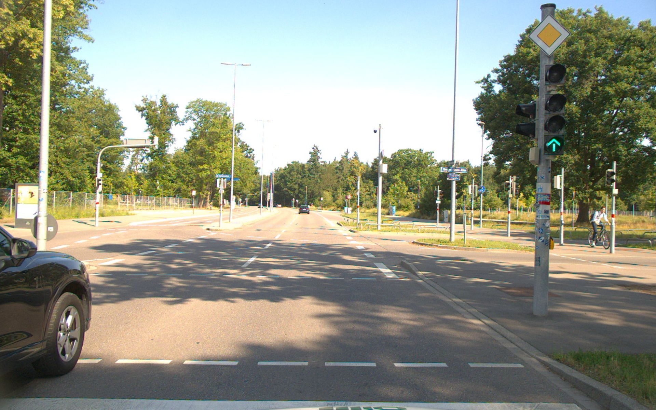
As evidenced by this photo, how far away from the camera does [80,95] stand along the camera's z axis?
2090 inches

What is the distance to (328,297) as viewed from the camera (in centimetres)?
923

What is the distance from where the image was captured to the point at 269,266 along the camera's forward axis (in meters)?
13.7

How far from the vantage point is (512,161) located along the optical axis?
164 ft

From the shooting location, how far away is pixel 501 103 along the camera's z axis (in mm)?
53021

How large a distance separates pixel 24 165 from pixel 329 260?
39.4 meters

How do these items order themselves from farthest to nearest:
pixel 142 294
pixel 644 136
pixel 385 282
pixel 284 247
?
pixel 644 136, pixel 284 247, pixel 385 282, pixel 142 294

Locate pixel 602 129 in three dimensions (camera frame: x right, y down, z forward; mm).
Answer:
(23203, -5928, 47640)

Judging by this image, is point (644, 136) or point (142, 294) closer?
point (142, 294)

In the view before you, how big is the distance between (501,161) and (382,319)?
48.2 meters

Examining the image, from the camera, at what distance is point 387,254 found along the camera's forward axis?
59.1 ft

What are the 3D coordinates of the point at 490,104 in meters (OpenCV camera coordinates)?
(15.36, -9.07, 53.93)

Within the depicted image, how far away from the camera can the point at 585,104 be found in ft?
157

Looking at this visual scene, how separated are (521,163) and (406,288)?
138ft

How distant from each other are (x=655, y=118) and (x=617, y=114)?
720 cm

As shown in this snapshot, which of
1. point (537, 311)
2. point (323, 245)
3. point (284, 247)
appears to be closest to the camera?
point (537, 311)

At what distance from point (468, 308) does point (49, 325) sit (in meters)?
5.90

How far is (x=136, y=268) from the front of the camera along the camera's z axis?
42.8 ft

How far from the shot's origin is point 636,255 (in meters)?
20.8

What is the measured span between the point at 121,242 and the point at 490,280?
16.3 m

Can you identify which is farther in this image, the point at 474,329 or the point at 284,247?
the point at 284,247

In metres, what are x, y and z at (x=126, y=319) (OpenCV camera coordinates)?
(-2.74, 1.49, 7.31)

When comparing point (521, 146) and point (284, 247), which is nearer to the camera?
point (284, 247)
